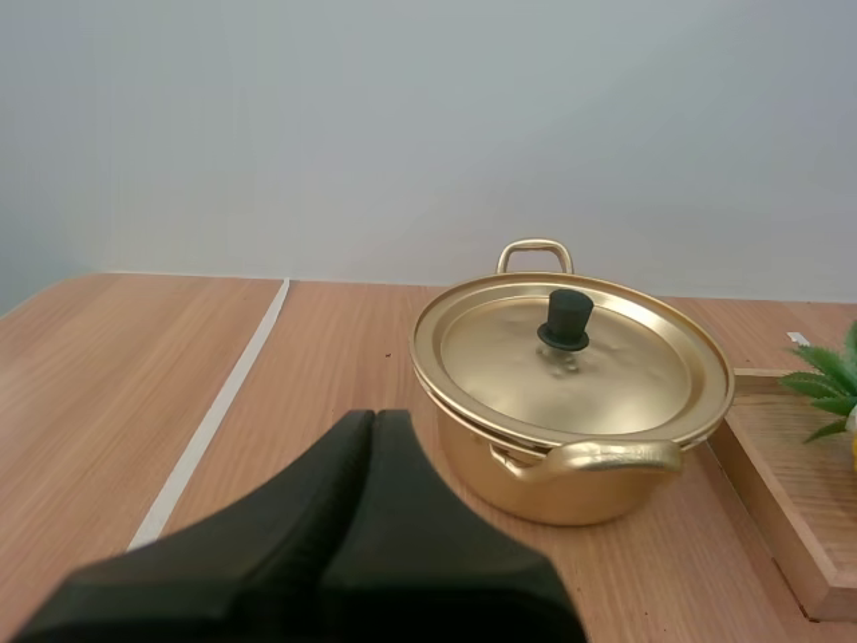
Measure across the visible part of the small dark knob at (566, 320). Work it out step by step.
Real size ~ 3.4 cm
Edge pixels: (560, 349), (574, 290)
Size in the image = sqrt((574 - 560)**2 + (349 - 290)**2) = 61 px
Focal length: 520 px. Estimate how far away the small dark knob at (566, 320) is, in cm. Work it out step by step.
Distance = focal length * real size / size in the image = 520 * 3.4 / 61 = 29.0 cm
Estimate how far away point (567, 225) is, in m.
0.472
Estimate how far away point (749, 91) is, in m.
0.410
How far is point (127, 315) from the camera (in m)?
0.440
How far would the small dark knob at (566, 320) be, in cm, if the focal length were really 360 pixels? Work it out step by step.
Distance = focal length * real size / size in the image = 360 * 3.4 / 61 = 20.1 cm
